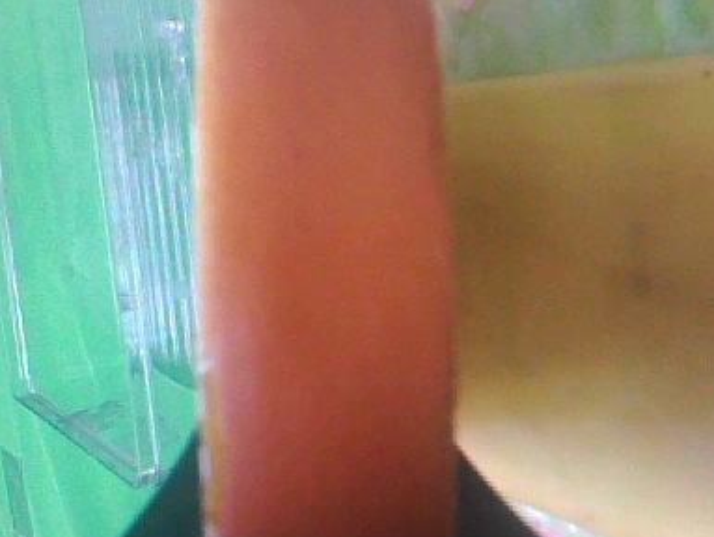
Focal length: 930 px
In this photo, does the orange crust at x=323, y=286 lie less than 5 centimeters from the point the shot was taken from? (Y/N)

N

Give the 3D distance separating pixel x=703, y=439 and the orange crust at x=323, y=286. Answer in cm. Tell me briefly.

Straight line: 9.7 centimeters.

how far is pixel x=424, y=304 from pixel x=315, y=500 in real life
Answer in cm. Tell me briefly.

Just about 1.7 centimeters.

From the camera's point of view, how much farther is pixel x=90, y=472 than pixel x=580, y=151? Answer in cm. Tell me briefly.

Depth difference is 31.9 centimeters.

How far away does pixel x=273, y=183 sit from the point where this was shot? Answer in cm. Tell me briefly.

Its depth is about 7.2 centimeters.

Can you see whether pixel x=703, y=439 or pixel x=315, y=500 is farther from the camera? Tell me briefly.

Pixel x=703, y=439 is deeper.

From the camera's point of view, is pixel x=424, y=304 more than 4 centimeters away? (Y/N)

Y

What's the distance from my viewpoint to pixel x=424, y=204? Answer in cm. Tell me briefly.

7.3 centimeters, roughly.

